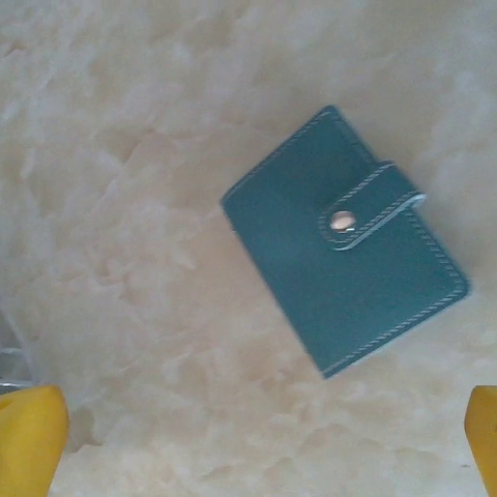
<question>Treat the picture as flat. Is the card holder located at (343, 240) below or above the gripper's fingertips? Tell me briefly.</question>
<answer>The card holder located at (343, 240) appears above the gripper's fingertips in the picture.</answer>
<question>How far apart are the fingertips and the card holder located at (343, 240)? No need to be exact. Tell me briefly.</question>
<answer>I estimate 97 millimeters.</answer>
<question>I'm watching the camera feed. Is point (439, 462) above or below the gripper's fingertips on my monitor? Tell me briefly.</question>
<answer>Point (439, 462) appears below the gripper's fingertips in the picture.</answer>
